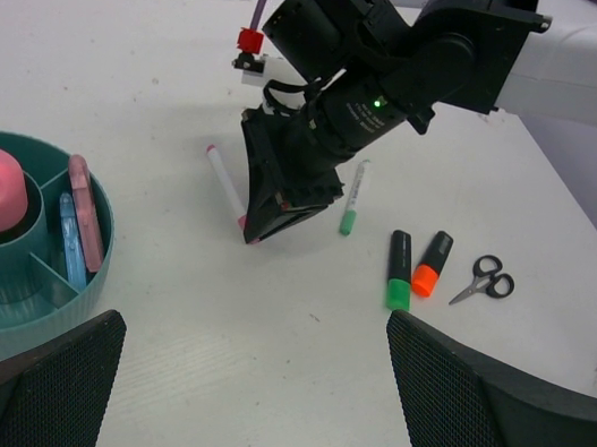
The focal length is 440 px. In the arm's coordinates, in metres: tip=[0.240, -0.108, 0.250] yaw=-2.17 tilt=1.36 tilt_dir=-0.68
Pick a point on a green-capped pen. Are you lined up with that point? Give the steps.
Green-capped pen: pixel (349, 216)
Going straight down, the gripper lands at: (152, 434)
Offset right in the image ≈ 0.194 m
Offset up in the image ≈ 0.250 m
Image right, in the arm's axes = (cos(yaw), sin(yaw)) = (cos(-2.17), sin(-2.17)) = (-0.564, -0.826)
Image up, in the arm's axes = (-sin(yaw), cos(yaw)) = (0.826, -0.564)
Move = offset right × image right + offset up × image up = 0.194 × (-0.564, -0.826) + 0.250 × (0.826, -0.564) = (0.097, -0.301) m
Target = tip + move = (0.240, -0.108) + (0.097, -0.301) = (0.337, -0.409) m
Length of the move = √(0.097² + (-0.301)²) = 0.316 m
Lined up (within 0.02 m)? 0.316 ≥ 0.02, so no
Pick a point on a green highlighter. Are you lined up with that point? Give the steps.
Green highlighter: pixel (399, 258)
Going straight down, the gripper lands at: (152, 434)
Offset right in the image ≈ 0.250 m
Offset up in the image ≈ 0.201 m
Image right, in the arm's axes = (cos(yaw), sin(yaw)) = (cos(-2.17), sin(-2.17)) = (-0.564, -0.826)
Image up, in the arm's axes = (-sin(yaw), cos(yaw)) = (0.826, -0.564)
Move = offset right × image right + offset up × image up = 0.250 × (-0.564, -0.826) + 0.201 × (0.826, -0.564) = (0.025, -0.320) m
Target = tip + move = (0.240, -0.108) + (0.025, -0.320) = (0.265, -0.428) m
Length of the move = √(0.025² + (-0.320)²) = 0.321 m
Lined up (within 0.02 m)? 0.321 ≥ 0.02, so no
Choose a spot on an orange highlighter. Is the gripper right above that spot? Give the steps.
Orange highlighter: pixel (427, 273)
Going straight down, the gripper lands at: (152, 434)
Offset right in the image ≈ 0.285 m
Offset up in the image ≈ 0.187 m
Image right, in the arm's axes = (cos(yaw), sin(yaw)) = (cos(-2.17), sin(-2.17)) = (-0.564, -0.826)
Image up, in the arm's axes = (-sin(yaw), cos(yaw)) = (0.826, -0.564)
Move = offset right × image right + offset up × image up = 0.285 × (-0.564, -0.826) + 0.187 × (0.826, -0.564) = (-0.006, -0.341) m
Target = tip + move = (0.240, -0.108) + (-0.006, -0.341) = (0.234, -0.449) m
Length of the move = √((-0.006)² + (-0.341)²) = 0.341 m
Lined up (within 0.02 m)? 0.341 ≥ 0.02, so no
